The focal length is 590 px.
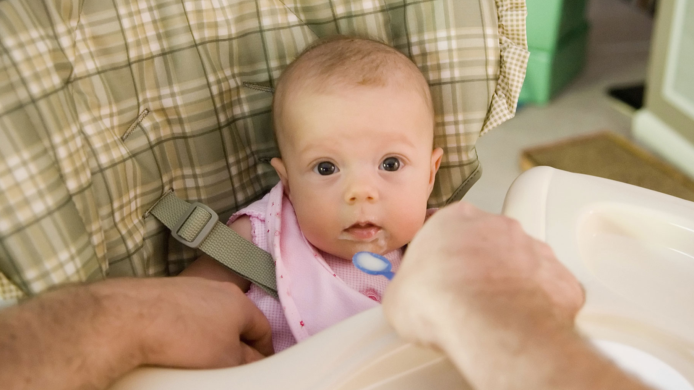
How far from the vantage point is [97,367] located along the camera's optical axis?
0.49 metres

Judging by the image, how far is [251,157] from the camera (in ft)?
2.99

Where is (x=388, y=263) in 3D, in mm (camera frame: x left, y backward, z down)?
(-46, -644, 75)

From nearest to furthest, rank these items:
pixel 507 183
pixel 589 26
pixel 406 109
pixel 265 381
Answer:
pixel 265 381
pixel 406 109
pixel 507 183
pixel 589 26

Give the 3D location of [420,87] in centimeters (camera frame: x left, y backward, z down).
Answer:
(-10, -84, -15)

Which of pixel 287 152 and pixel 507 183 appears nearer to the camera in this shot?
pixel 287 152

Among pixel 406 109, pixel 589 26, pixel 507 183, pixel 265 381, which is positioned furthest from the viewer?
pixel 589 26

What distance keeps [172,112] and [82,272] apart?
0.25m

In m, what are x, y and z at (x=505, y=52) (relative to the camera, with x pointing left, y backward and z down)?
(-0.24, -0.89, -0.21)

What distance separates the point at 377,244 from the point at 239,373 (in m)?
0.34

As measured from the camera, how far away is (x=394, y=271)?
880 mm

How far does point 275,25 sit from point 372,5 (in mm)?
144

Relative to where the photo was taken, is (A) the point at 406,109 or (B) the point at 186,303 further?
(A) the point at 406,109

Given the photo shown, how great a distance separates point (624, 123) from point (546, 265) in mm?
1915

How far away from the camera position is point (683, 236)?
64 centimetres

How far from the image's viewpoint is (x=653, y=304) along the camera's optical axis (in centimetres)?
58

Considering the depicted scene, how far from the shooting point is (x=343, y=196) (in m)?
0.78

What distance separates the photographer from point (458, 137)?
35.6 inches

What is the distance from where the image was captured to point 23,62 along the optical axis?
60 centimetres

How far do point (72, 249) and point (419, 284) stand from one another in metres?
0.39

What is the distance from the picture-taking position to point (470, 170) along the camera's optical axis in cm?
93

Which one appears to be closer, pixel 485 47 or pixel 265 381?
pixel 265 381

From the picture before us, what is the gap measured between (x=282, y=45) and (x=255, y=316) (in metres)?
0.39
